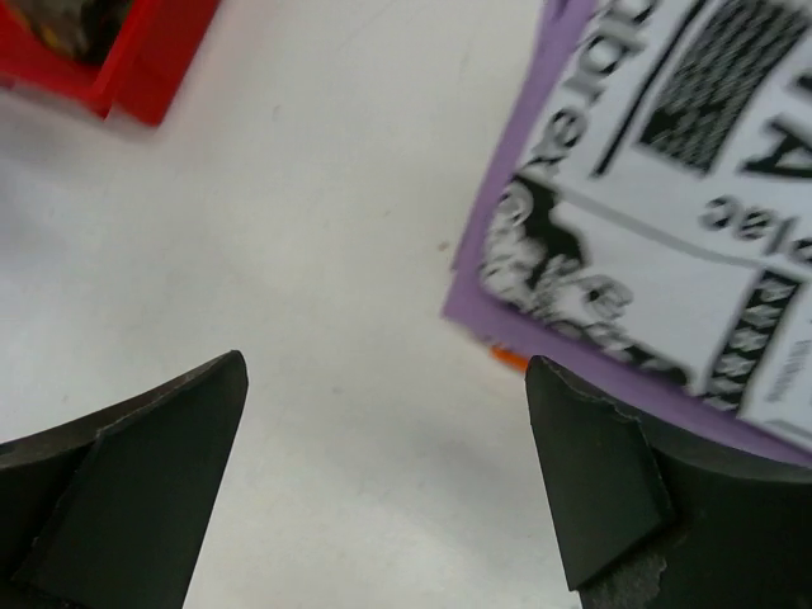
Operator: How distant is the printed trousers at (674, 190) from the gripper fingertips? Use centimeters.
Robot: 18.3
